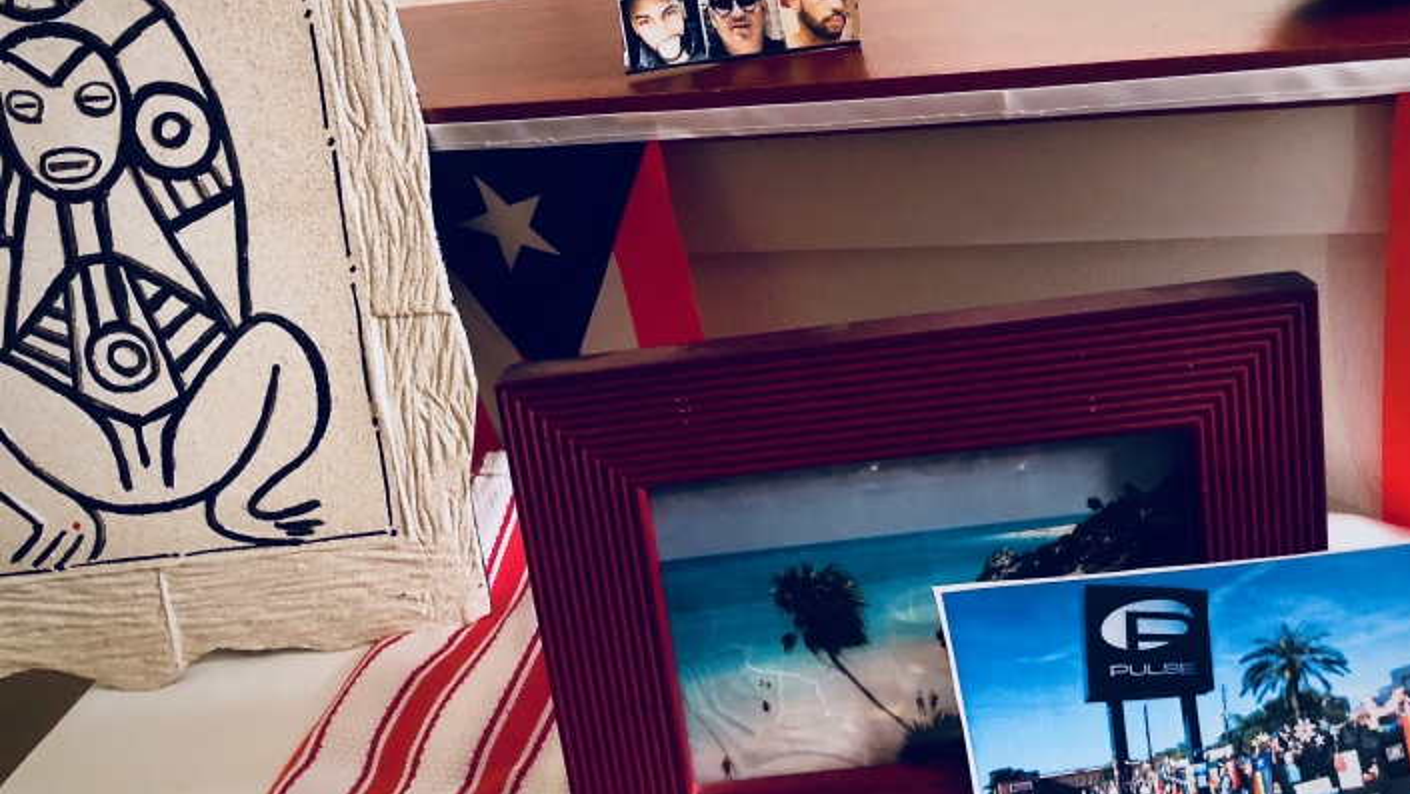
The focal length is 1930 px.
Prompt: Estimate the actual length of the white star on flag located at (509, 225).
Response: 3 cm

